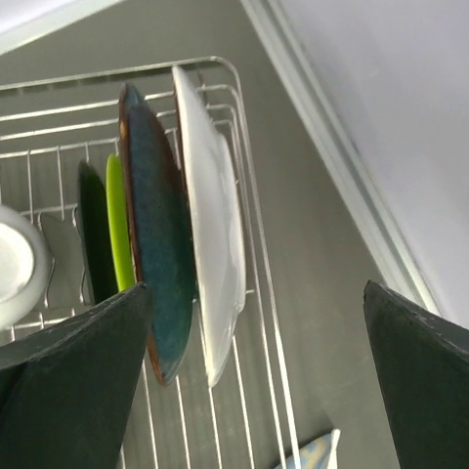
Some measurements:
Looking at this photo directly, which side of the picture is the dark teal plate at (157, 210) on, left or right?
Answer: left
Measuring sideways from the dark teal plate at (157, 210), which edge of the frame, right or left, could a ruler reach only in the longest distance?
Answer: right
